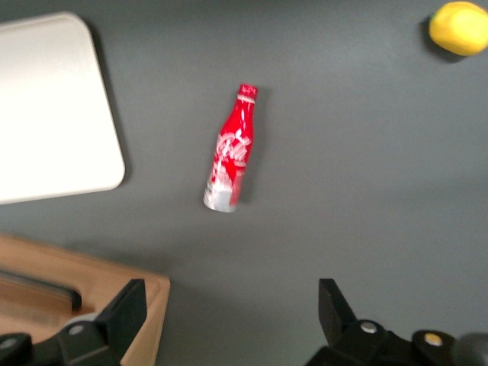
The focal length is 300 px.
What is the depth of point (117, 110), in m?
0.465
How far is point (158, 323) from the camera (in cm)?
51.9
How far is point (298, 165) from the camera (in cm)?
46.7
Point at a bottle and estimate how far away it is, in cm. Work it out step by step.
Position in the image: (236, 136)
Edges: (218, 209), (249, 84)
Apparent size = sqrt((249 - 218)^2 + (209 - 84)^2) = 129 px
Actual size ≈ 18.6 cm
Distance = focal length * actual size / apparent size = 300 * 18.6 / 129 = 43.3 cm
